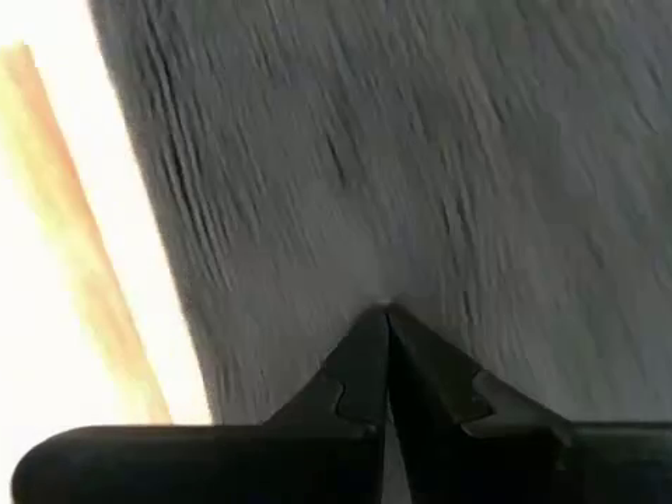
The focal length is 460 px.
From where this photo was taken, how far away is the point at (280, 356)? Roughly is fine. 11 cm
Give the depth of the point at (548, 46) relative to the camera. Roughly is fine. 10 cm
What is the depth value of the point at (223, 55)? Roughly is fine. 10 cm
Is the point at (241, 49) less than 4.8 cm away from where the picture was taken? no
Not the pixel distance, the real one: how far is the point at (280, 356) from the point at (548, 46)? Roughly is fine. 9 cm
What distance separates the point at (241, 49) from the point at (318, 298)? Roughly is fine. 6 cm
How far from the camera would you say the point at (240, 360) is? Roughly is fine. 11 cm
depth of the point at (310, 212)
Roughly is fine. 10 cm
